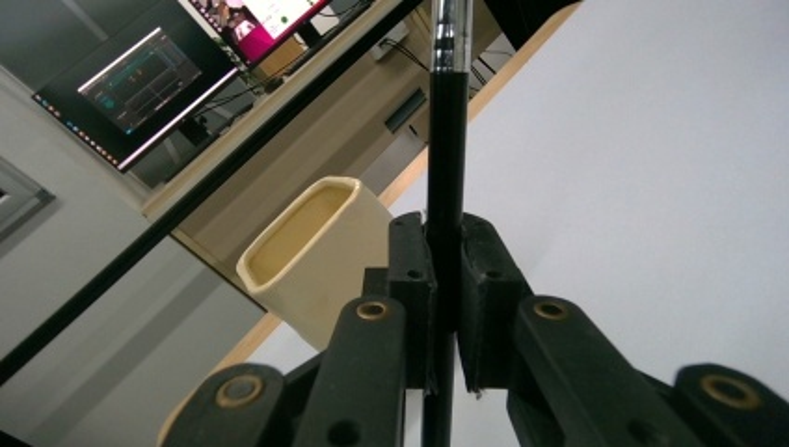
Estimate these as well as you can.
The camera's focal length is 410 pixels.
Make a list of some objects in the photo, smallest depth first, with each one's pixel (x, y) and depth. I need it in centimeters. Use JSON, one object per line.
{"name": "cream ceramic cup", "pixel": [313, 259], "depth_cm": 20.1}
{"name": "black computer monitor", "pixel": [144, 82], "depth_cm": 151.3}

